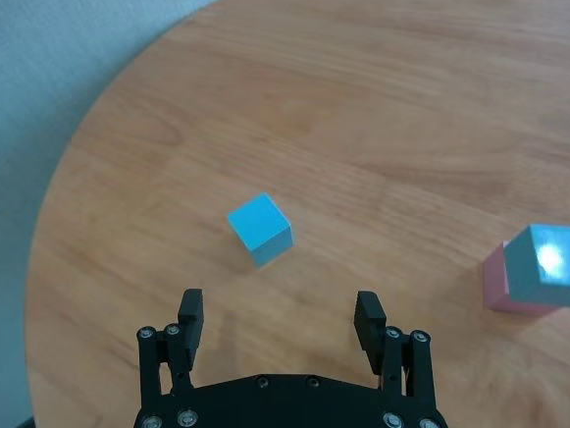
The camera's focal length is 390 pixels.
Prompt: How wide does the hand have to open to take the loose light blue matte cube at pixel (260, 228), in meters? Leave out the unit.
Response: 0.031

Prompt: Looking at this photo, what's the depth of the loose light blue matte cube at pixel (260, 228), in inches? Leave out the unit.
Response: 9.5

